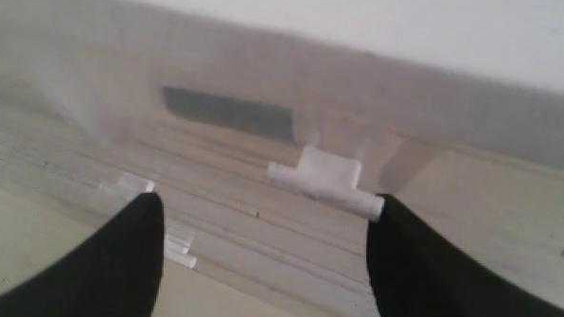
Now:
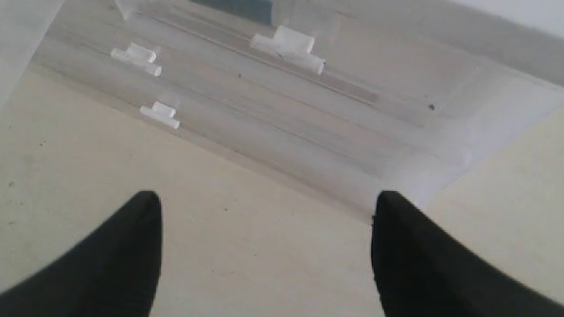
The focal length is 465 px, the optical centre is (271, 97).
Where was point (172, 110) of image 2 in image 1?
[185, 246]
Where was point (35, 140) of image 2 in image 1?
hidden
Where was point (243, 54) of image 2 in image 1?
[261, 182]
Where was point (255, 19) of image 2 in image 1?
[269, 137]
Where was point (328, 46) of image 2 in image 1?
[388, 172]
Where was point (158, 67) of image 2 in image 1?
hidden
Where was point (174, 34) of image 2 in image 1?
[167, 161]
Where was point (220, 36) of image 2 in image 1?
[225, 161]
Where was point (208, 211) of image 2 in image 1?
out of view
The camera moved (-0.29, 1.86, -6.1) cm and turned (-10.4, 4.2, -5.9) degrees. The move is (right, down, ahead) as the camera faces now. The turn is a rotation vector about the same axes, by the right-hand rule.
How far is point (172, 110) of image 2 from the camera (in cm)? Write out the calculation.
Same point in image 1: (185, 246)
Lens distortion: small
With the camera's turn undone = (185, 246) rotated by (10.4, -4.2, 5.9) degrees = (143, 148)
Disparity in y = 148 - 110 = 38 px
Pixels from centre = 148 - 97 = 51 px
Depth = (focal length · move down - pixels from centre · move ahead) / disparity = (465 · 1.86 - 51 · (-6.1)) / 38 = (864.9 - (-311.1)) / 38 = 1176 / 38 = 30.9 cm
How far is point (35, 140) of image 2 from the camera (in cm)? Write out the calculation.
Same point in image 1: hidden, so can't triangulate
Estimated depth ≈ 34.8 cm
